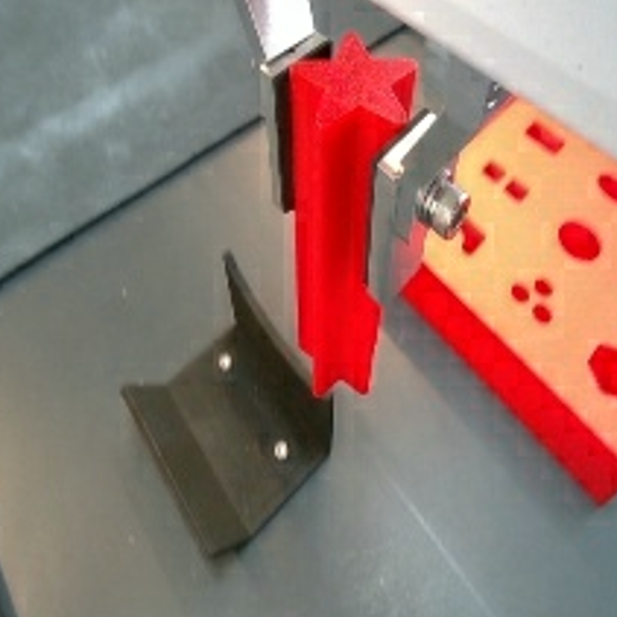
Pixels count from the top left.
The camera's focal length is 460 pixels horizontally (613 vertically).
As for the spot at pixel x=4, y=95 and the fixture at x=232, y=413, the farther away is the spot at pixel x=4, y=95.
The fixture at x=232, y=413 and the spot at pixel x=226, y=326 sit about 69 mm from each other.
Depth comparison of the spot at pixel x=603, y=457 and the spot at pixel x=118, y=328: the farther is the spot at pixel x=118, y=328.
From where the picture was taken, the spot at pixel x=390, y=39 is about 600 mm away.
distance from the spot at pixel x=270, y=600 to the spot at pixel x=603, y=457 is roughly 241 mm
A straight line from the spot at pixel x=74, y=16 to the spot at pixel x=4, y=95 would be 87 mm long.
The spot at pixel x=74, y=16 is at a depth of 450 mm.
